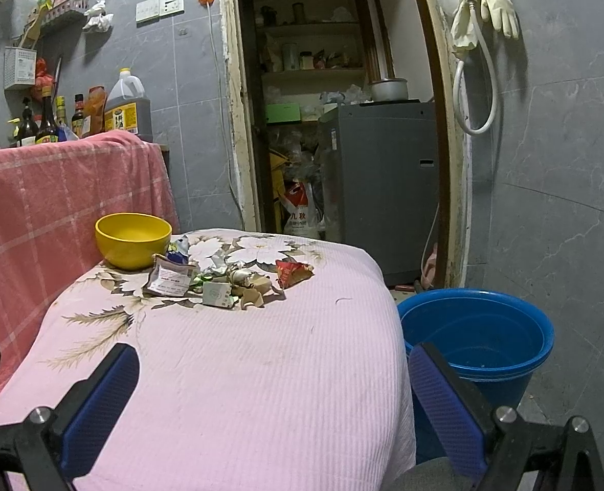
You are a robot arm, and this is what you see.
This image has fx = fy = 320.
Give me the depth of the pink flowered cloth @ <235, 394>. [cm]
about 22 cm
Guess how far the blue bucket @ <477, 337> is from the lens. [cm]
about 52 cm
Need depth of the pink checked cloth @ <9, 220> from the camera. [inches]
about 11 in
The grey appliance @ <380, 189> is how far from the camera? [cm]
about 133 cm
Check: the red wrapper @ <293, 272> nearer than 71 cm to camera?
yes
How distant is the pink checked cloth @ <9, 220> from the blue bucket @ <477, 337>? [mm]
about 792 mm
